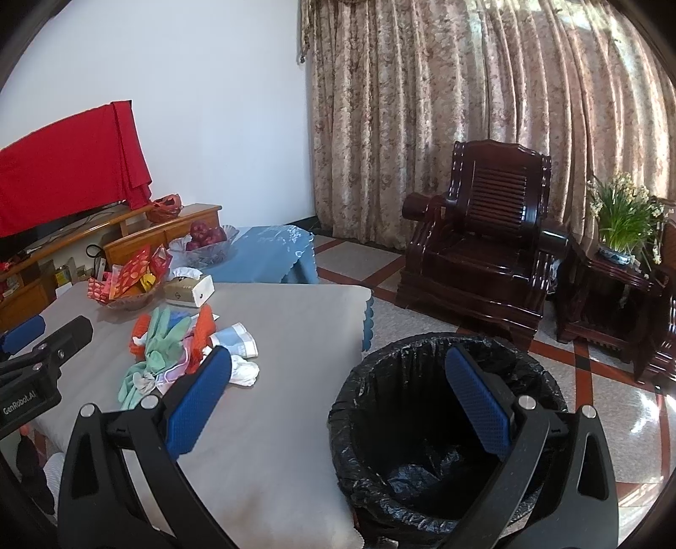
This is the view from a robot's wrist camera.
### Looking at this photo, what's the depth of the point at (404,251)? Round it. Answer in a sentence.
Its depth is about 7 feet.

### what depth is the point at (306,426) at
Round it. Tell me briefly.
Estimated at 1 foot.

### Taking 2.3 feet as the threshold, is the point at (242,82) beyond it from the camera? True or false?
true

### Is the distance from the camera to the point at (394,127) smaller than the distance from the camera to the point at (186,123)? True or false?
false

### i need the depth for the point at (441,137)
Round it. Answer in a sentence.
That's 5 feet.

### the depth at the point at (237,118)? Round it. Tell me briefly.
Roughly 6 feet from the viewpoint.

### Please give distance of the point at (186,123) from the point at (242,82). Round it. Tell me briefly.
~2 feet

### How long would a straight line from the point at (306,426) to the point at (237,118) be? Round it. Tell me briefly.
Estimated: 8 feet.

